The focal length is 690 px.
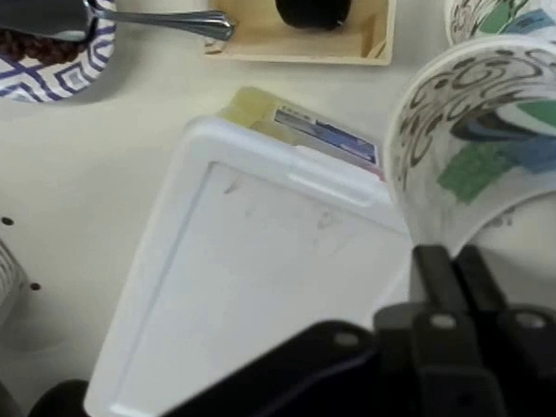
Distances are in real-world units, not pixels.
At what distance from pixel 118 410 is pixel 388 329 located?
537 mm

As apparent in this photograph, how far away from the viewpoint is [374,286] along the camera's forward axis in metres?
0.521

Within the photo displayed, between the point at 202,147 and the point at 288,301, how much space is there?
15.5 centimetres

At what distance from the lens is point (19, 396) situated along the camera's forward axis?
2.739 ft

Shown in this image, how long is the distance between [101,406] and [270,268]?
0.728ft

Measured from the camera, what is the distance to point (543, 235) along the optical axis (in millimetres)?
161

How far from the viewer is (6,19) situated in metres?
0.520

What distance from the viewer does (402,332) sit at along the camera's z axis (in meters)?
0.132

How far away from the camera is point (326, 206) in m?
0.478

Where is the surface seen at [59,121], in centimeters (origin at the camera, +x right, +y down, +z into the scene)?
(-18.5, -7.4, 60.0)

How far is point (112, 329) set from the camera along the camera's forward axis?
56.7 centimetres

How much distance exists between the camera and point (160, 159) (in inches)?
24.11

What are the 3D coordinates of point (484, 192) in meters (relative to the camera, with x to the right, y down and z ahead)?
(0.050, -0.004, 0.163)

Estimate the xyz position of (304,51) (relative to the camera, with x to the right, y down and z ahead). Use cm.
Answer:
(1.9, -10.7, 46.8)

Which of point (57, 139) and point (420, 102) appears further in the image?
point (57, 139)

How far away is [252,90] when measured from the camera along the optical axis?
553mm

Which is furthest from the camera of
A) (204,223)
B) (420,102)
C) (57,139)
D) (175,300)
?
(57,139)

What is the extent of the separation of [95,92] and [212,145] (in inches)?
6.98

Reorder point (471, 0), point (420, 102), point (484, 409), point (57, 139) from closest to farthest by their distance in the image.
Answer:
point (484, 409), point (420, 102), point (471, 0), point (57, 139)

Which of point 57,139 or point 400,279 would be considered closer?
point 400,279

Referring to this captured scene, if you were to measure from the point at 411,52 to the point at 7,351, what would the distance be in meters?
0.558

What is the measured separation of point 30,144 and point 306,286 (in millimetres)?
279

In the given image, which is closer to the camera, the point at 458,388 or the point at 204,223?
the point at 458,388
